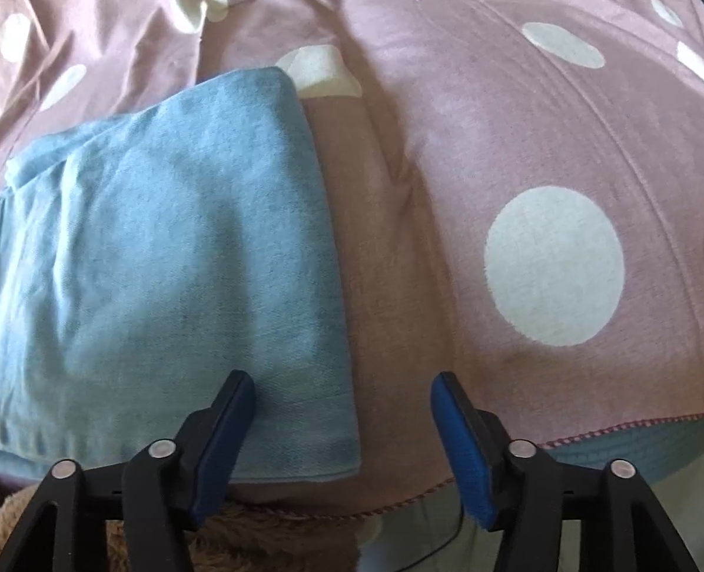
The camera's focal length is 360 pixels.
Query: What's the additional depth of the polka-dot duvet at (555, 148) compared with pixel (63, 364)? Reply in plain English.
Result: The front-to-back separation from pixel (63, 364) back to the polka-dot duvet at (555, 148) is 4.2 cm.
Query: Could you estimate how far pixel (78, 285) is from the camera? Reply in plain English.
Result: The scene depth at pixel (78, 285) is 12.3 cm.
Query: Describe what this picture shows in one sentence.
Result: A two-fingered gripper is held open over a folded blue cloth lying on pink bedding with large pale dots, with some brown fluffy material at the bottom edge.
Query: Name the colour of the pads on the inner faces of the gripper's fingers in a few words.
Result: Dark blue
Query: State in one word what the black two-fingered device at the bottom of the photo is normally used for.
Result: Gripping
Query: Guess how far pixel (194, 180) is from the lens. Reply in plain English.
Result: From the viewpoint of this photo, pixel (194, 180) is 13.7 cm away.
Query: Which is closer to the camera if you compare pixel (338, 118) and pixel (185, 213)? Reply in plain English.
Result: Comparing how far pixel (338, 118) and pixel (185, 213) are from the camera, the nearer is pixel (185, 213).
